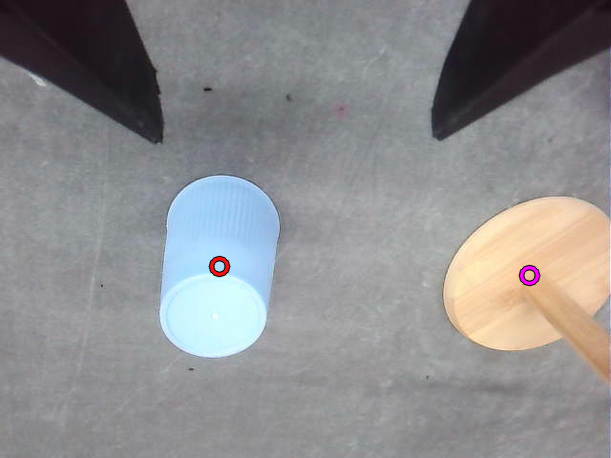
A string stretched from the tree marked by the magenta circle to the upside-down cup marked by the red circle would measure eleven inches.
